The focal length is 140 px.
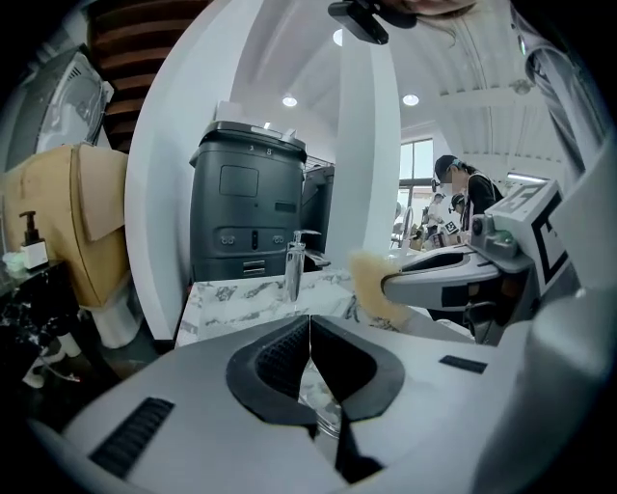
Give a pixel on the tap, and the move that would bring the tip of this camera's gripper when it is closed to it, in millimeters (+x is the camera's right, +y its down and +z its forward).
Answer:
(294, 271), offset (-36, 2, 210)

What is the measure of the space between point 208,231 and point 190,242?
13.6 cm

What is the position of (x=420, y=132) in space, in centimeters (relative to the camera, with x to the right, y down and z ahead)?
(366.3, -368.1, 324.1)

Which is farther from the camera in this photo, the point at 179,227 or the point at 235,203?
the point at 179,227

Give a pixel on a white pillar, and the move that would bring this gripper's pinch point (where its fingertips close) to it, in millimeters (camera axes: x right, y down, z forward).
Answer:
(368, 165), offset (238, -378, 400)

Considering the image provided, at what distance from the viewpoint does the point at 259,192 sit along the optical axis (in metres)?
0.603

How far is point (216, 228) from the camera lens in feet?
1.783

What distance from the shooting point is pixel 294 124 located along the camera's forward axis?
335.3 centimetres

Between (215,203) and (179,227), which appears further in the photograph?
(179,227)

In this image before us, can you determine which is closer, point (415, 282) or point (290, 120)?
point (415, 282)

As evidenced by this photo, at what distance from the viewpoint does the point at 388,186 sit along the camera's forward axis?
0.555m

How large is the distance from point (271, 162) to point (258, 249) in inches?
16.01

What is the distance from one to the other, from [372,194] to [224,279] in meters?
0.717

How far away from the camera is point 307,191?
1067 mm

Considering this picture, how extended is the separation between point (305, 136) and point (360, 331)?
15.549 ft

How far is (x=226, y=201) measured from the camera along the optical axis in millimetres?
540

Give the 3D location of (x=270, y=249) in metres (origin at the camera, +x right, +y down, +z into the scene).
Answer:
(-0.174, 0.012, 0.682)

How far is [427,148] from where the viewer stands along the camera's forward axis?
3.443 metres

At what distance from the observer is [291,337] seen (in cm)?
8.0

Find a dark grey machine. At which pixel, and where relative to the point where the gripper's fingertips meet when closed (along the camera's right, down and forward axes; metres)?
[246, 207], offset (-0.266, -0.220, 0.473)
